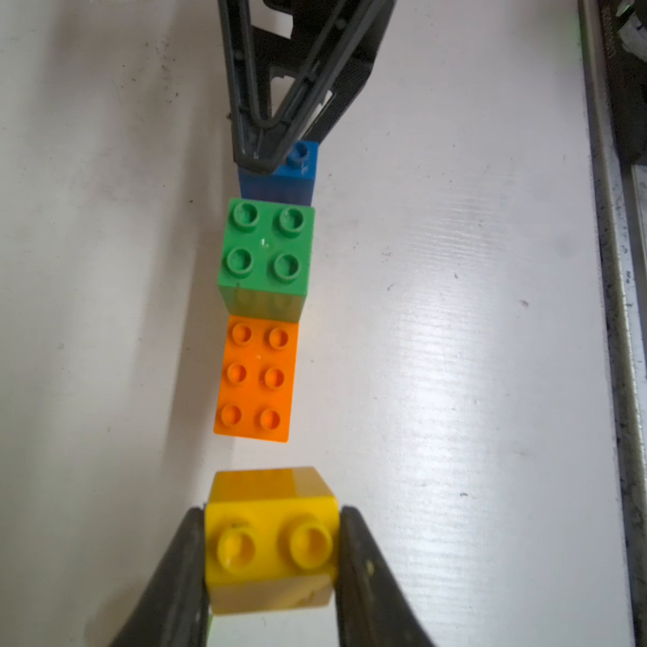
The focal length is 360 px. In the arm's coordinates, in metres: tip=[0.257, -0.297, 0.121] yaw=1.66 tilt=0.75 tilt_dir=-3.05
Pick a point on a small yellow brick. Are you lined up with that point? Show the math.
Small yellow brick: pixel (270, 541)
Spot straight below the gripper: (274, 526)
Offset right in the image ≈ -0.001 m
Offset up in the image ≈ -0.001 m
Image right, in the arm's axes = (cos(yaw), sin(yaw)) = (cos(1.66), sin(1.66)) = (-0.089, 0.996)
Image up, in the arm's axes = (-sin(yaw), cos(yaw)) = (-0.996, -0.089)
Move = offset right × image right + offset up × image up = -0.001 × (-0.089, 0.996) + (-0.001) × (-0.996, -0.089) = (0.001, -0.001) m
New position = tip + move = (0.257, -0.297) + (0.001, -0.001) = (0.258, -0.298) m
Distance to move = √(0.001² + (-0.001)²) = 0.001 m
Lined up (within 0.02 m)? 0.001 < 0.02, so yes
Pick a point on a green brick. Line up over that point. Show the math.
Green brick: pixel (266, 246)
Spot straight below the gripper: (274, 526)
Offset right in the image ≈ -0.002 m
Offset up in the image ≈ 0.085 m
Image right, in the arm's axes = (cos(yaw), sin(yaw)) = (cos(1.66), sin(1.66)) = (-0.089, 0.996)
Image up, in the arm's axes = (-sin(yaw), cos(yaw)) = (-0.996, -0.089)
Move = offset right × image right + offset up × image up = -0.002 × (-0.089, 0.996) + 0.085 × (-0.996, -0.089) = (-0.084, -0.010) m
New position = tip + move = (0.257, -0.297) + (-0.084, -0.010) = (0.173, -0.307) m
Distance to move = √((-0.084)² + (-0.010)²) = 0.085 m
Already lined up (within 0.02 m)? 0.085 ≥ 0.02, so no
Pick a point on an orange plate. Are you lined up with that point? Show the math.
Orange plate: pixel (255, 378)
Spot straight below the gripper: (274, 526)
Offset right in the image ≈ -0.008 m
Offset up in the image ≈ 0.043 m
Image right, in the arm's axes = (cos(yaw), sin(yaw)) = (cos(1.66), sin(1.66)) = (-0.089, 0.996)
Image up, in the arm's axes = (-sin(yaw), cos(yaw)) = (-0.996, -0.089)
Move = offset right × image right + offset up × image up = -0.008 × (-0.089, 0.996) + 0.043 × (-0.996, -0.089) = (-0.042, -0.012) m
New position = tip + move = (0.257, -0.297) + (-0.042, -0.012) = (0.215, -0.309) m
Distance to move = √((-0.042)² + (-0.012)²) = 0.044 m
Lined up (within 0.02 m)? 0.044 ≥ 0.02, so no
